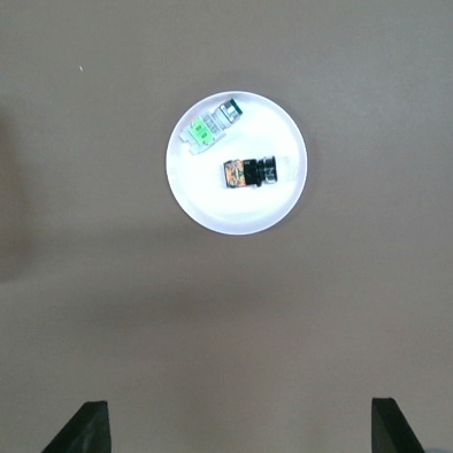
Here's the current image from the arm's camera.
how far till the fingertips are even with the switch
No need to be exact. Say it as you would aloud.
four hundred twenty-three millimetres
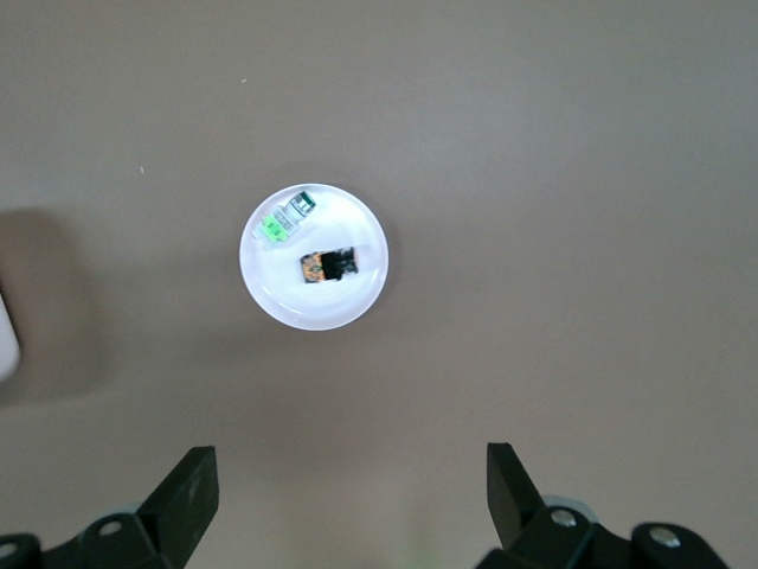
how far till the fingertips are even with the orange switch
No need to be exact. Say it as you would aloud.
four hundred four millimetres
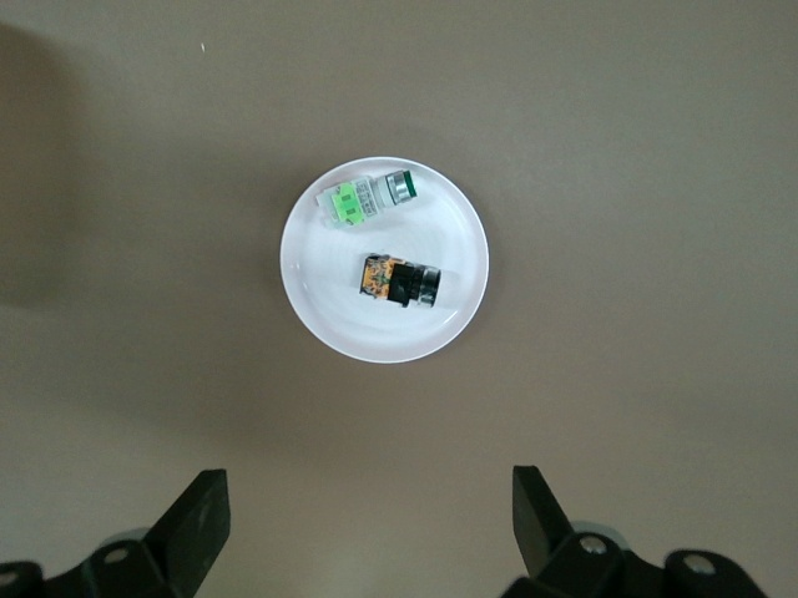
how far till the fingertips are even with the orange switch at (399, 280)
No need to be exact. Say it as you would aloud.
two hundred fifty-nine millimetres
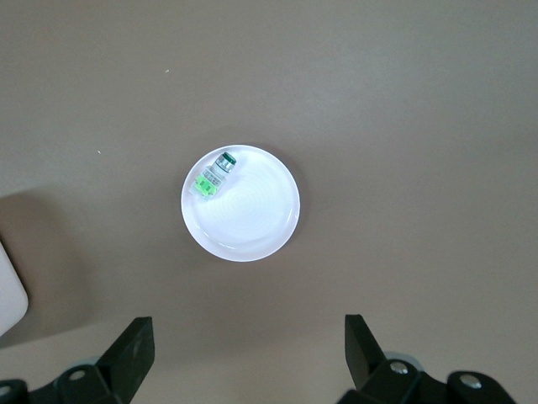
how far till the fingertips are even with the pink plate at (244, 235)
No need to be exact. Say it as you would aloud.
three hundred sixty-one millimetres
